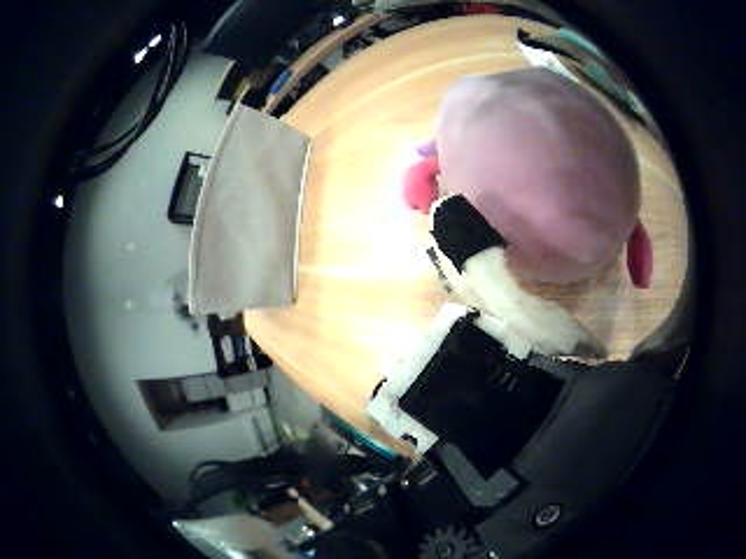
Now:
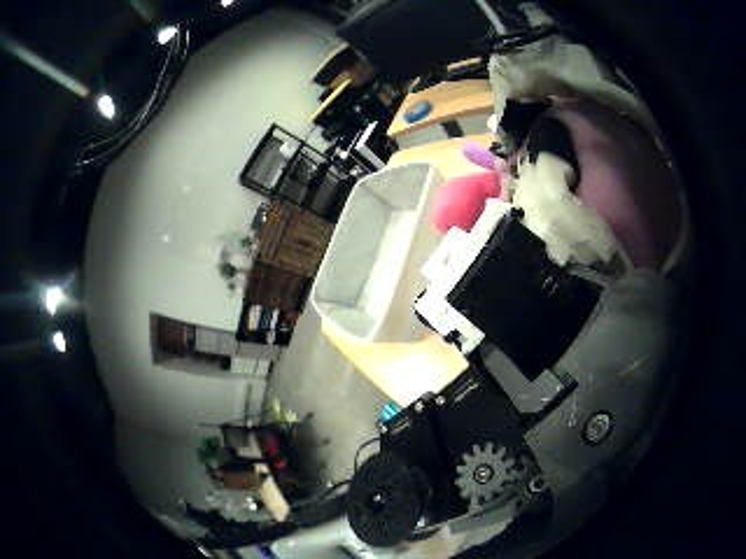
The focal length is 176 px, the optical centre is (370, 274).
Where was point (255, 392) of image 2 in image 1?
[262, 422]
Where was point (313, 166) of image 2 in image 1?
hidden
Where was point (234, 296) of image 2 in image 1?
[200, 336]
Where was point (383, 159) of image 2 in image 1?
hidden
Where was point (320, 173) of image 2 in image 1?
hidden
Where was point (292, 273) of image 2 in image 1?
hidden
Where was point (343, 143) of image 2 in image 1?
hidden
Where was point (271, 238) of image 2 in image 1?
hidden
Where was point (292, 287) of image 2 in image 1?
hidden
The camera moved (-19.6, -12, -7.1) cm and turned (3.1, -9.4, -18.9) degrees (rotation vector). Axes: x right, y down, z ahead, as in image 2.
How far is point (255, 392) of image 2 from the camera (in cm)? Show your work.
Same point in image 1: (262, 422)
Lens distortion: too large to triangulate
Estimated depth ≈ 248.0 cm
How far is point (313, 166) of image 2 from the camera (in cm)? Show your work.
Same point in image 1: hidden, so can't triangulate
Estimated depth ≈ 238.1 cm
